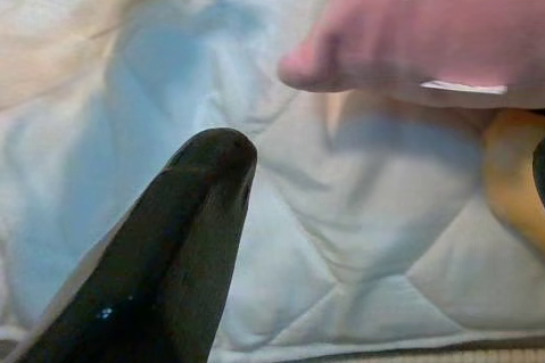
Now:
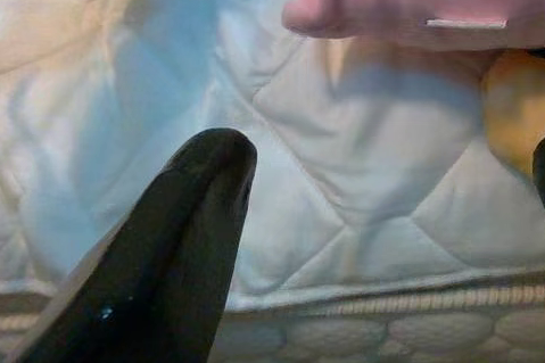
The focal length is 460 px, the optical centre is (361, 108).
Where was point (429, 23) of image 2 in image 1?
[427, 84]
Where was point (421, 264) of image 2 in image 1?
[416, 325]
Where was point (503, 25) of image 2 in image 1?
[502, 90]
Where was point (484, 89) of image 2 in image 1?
[484, 144]
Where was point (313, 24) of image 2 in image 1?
[308, 79]
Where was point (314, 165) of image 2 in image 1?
[308, 218]
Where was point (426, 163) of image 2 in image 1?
[422, 220]
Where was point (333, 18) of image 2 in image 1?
[329, 74]
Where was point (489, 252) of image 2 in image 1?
[488, 315]
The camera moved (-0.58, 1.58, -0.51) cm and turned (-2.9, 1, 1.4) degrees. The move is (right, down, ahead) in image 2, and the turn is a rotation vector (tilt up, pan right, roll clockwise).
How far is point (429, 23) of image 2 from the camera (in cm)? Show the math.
Same point in image 1: (427, 84)
Lens distortion: small
Corrected for the turn = (427, 84) rotated by (2.9, -1, -1.4) degrees = (418, 59)
Parallax in y = 59 - 23 = 36 px
Pixels from centre = 59 - 108 = -49 px
Depth = (focal length * move down - pixels from centre * move ahead) / parallax = (460 * 1.58 - (-49) * (-0.51)) / 36 = (726.8 - 24.99) / 36 = 701.81 / 36 = 19.5 cm
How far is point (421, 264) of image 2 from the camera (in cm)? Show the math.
Same point in image 1: (416, 325)
Lens distortion: small
Corrected for the turn = (416, 325) rotated by (2.9, -1, -1.4) degrees = (412, 296)
Parallax in y = 296 - 264 = 32 px
Pixels from centre = 296 - 108 = 188 px
Depth = (focal length * move down - pixels from centre * move ahead) / parallax = (460 * 1.58 - 188 * (-0.51)) / 32 = (726.8 - (-95.88)) / 32 = 822.68 / 32 = 25.7 cm
